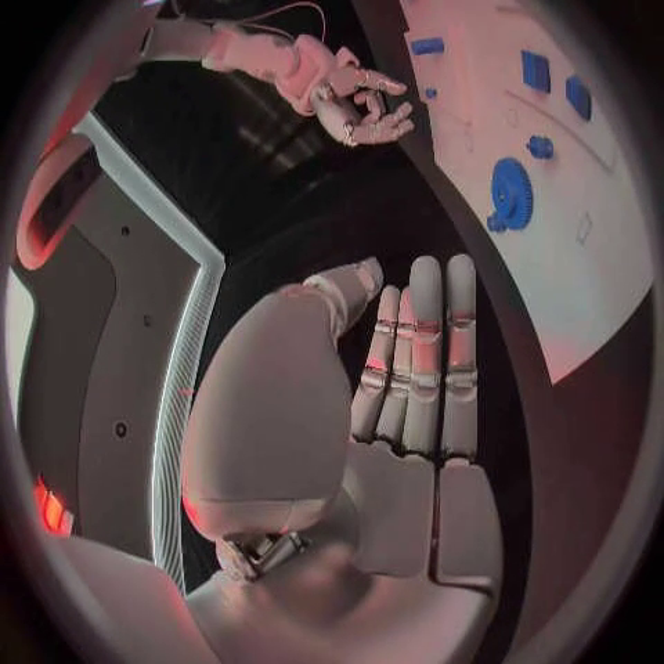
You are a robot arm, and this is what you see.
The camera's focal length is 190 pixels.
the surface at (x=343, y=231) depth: 0.854 meters.
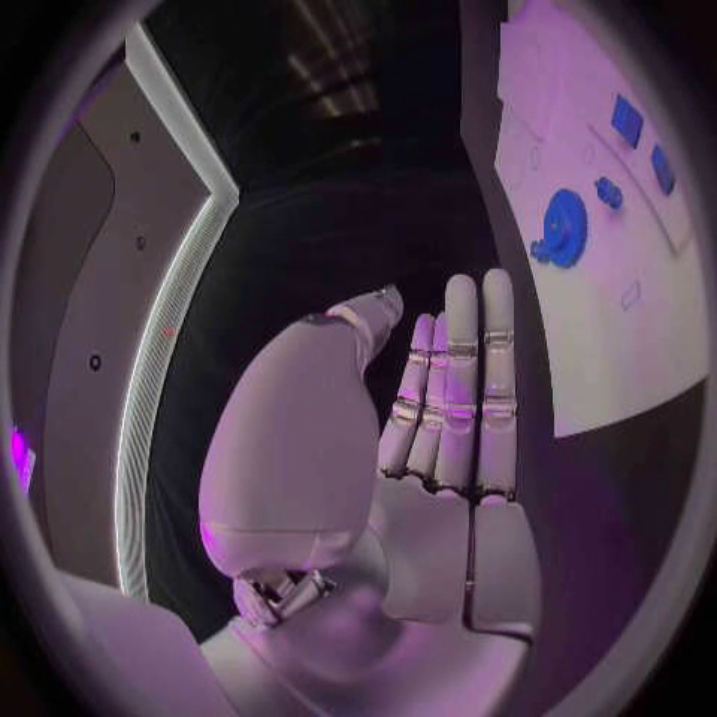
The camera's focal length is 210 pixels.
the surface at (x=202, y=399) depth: 0.764 meters.
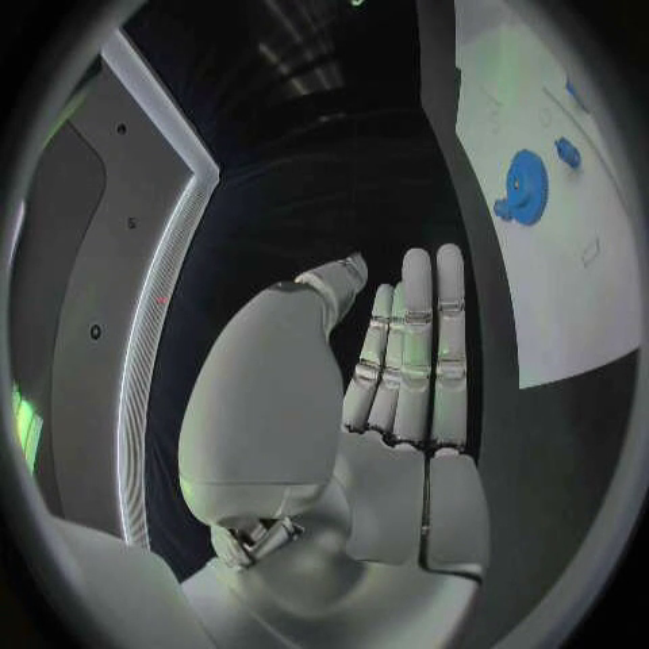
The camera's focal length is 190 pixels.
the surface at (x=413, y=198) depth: 0.603 meters.
